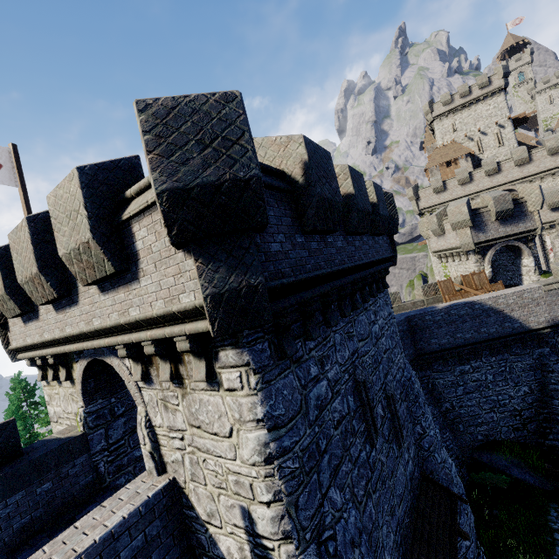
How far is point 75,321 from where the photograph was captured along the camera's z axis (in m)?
6.39

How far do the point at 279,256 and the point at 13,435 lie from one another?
325 inches

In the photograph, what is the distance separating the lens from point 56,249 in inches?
244

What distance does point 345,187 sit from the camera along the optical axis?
7.49 metres

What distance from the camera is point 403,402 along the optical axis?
419 inches

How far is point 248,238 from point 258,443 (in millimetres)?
3250

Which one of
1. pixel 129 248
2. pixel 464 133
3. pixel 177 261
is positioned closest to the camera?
pixel 177 261

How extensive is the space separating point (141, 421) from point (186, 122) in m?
5.91

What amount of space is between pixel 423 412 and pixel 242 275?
1139cm

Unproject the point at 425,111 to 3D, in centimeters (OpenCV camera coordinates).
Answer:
(2557, -2938, 4884)

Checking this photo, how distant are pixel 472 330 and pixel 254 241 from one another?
18.7 metres

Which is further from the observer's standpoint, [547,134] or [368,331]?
[547,134]

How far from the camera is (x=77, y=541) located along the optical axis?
15.3ft

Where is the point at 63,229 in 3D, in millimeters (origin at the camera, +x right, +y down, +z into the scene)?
(-3876, -901, 5012)

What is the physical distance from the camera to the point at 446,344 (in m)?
17.5

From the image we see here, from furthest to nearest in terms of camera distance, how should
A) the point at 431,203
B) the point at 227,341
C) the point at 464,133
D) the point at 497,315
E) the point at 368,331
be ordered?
the point at 464,133
the point at 431,203
the point at 497,315
the point at 368,331
the point at 227,341

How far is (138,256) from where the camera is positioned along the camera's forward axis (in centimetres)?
473

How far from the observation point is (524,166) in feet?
112

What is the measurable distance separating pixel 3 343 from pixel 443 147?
5925 centimetres

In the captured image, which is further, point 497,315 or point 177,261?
point 497,315

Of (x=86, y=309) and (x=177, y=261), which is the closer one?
(x=177, y=261)

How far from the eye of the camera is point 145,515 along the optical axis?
521 cm

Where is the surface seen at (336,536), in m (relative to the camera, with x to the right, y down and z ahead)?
(1.01, 4.54, 4.94)
